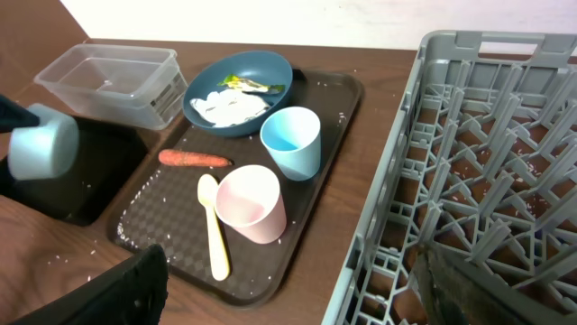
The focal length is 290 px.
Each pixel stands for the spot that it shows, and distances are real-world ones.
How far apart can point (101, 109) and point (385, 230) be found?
566 mm

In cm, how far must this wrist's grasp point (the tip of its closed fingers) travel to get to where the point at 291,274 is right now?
27.1

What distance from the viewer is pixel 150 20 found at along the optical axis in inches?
29.74

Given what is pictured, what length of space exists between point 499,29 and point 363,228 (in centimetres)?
42.1

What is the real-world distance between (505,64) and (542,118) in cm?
8.6

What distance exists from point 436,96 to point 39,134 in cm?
57.5

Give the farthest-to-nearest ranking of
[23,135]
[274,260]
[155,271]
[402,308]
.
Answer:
[23,135], [274,260], [402,308], [155,271]

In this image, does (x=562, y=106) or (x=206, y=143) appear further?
(x=206, y=143)

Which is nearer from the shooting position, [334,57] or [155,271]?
[155,271]

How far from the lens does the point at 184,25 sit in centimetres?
72.3

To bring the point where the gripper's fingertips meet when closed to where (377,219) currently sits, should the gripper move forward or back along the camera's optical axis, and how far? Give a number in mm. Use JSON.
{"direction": "forward", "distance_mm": 206}

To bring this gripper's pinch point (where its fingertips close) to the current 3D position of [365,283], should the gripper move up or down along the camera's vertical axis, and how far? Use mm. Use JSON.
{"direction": "down", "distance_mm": 95}

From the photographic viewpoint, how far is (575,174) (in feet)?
1.070

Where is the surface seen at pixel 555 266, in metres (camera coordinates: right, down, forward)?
(0.238, 0.093, 0.256)

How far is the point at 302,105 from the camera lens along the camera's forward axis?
1.682ft

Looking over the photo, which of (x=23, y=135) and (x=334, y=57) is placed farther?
(x=334, y=57)

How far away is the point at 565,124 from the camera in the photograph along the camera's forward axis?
12.34 inches

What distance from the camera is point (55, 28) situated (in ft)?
2.799

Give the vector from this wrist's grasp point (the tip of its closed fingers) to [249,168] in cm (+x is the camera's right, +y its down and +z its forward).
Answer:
(-4.3, -2.6, 25.2)

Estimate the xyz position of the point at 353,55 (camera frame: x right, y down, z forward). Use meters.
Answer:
(0.132, -0.204, 0.566)

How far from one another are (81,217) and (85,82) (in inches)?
15.45

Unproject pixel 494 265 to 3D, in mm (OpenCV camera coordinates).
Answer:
(213, 107, 296)

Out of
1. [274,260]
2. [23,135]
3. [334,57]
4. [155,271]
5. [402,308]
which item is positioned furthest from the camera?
[334,57]

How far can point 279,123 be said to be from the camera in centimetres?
39.2

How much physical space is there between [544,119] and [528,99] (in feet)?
0.137

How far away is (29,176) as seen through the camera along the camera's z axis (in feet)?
1.397

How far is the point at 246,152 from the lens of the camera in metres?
0.475
